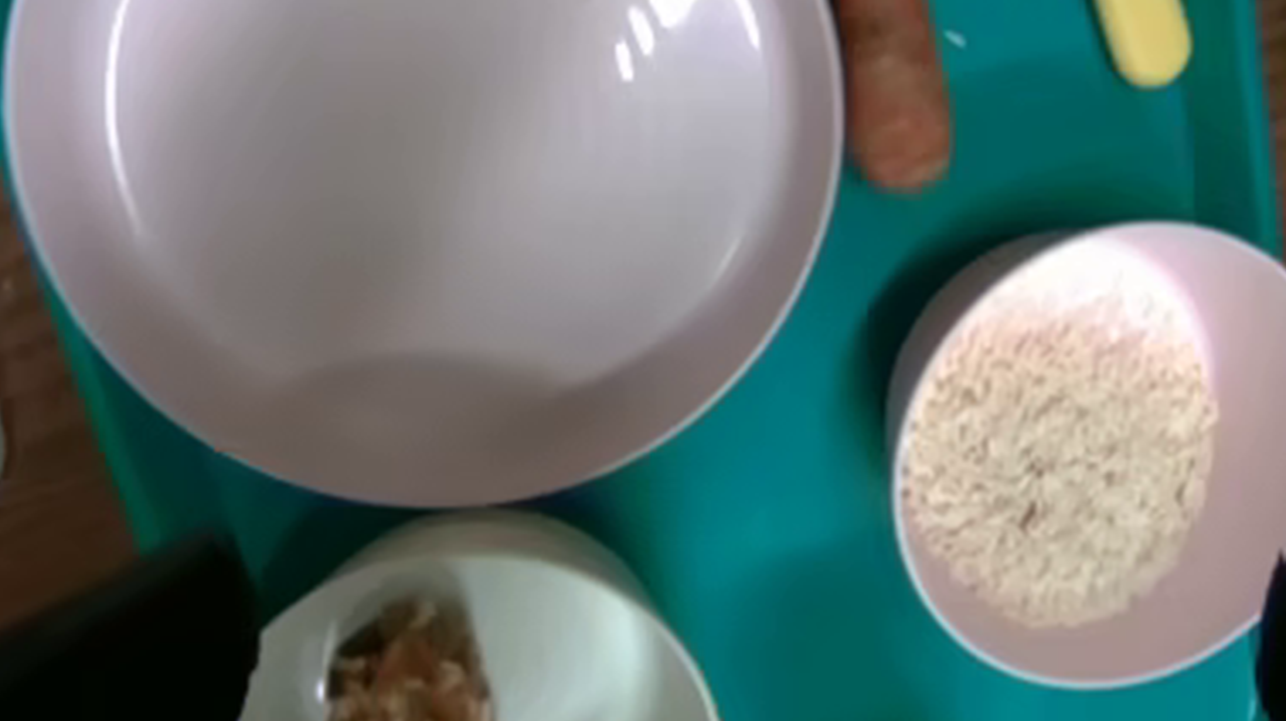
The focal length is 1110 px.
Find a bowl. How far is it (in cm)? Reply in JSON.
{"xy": [423, 73], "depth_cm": 26.7}
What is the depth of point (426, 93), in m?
0.27
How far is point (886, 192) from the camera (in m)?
0.29
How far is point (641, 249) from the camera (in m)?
0.28
